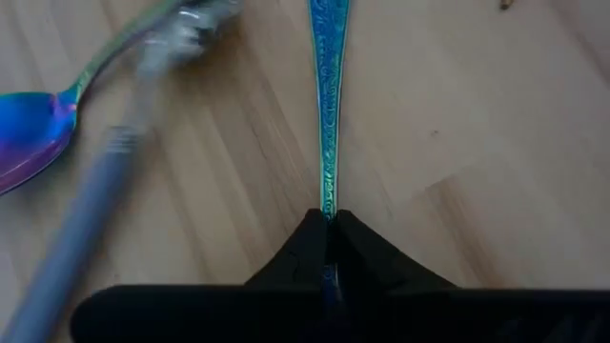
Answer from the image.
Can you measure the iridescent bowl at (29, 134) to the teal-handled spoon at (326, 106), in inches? 3.8 inches
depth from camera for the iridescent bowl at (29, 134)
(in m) 0.098 metres
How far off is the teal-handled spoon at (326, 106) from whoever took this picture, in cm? 10.0 centimetres
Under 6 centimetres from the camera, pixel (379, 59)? no
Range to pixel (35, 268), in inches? 3.9 inches
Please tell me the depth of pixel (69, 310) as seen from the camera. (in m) 0.096 metres
